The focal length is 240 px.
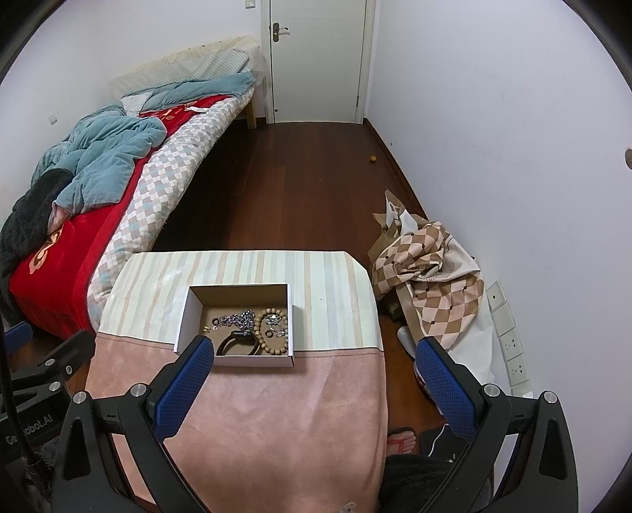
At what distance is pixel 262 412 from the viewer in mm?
327

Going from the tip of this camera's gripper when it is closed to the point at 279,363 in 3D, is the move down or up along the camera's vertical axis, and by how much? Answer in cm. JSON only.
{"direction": "down", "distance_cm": 11.1}

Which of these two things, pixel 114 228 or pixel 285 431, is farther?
pixel 114 228

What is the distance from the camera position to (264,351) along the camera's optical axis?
1.270ft

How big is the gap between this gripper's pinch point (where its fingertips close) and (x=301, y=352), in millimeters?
282

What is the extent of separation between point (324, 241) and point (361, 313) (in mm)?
744

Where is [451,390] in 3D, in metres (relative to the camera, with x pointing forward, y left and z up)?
(0.074, -0.052, -0.047)

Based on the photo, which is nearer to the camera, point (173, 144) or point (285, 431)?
point (285, 431)

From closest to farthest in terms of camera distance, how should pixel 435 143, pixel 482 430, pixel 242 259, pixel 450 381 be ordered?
1. pixel 482 430
2. pixel 450 381
3. pixel 242 259
4. pixel 435 143

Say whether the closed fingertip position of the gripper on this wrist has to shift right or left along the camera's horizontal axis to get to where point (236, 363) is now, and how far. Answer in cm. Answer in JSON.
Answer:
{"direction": "left", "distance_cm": 12.4}

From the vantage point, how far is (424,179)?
113.2 cm

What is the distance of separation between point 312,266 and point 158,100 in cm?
200.7

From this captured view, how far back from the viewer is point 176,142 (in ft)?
2.66

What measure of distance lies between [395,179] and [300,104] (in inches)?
48.50

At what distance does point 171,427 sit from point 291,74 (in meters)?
2.38

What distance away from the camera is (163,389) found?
0.221 ft

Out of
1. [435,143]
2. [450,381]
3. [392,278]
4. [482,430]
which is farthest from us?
[435,143]

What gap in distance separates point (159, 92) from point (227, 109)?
1056 millimetres

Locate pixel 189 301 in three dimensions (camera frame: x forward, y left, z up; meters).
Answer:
(0.373, 0.211, -0.056)

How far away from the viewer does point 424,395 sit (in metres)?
0.72

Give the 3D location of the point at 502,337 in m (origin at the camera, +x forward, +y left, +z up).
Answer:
(0.595, -0.615, -0.227)

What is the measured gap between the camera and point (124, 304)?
16.46 inches

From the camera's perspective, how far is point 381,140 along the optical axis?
5.617 ft

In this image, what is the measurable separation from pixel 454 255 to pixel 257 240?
2.817ft

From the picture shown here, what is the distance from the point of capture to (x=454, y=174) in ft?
2.81

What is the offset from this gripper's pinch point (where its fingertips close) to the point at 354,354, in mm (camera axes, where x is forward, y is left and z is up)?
(259, -67, -109)

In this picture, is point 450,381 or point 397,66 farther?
point 397,66
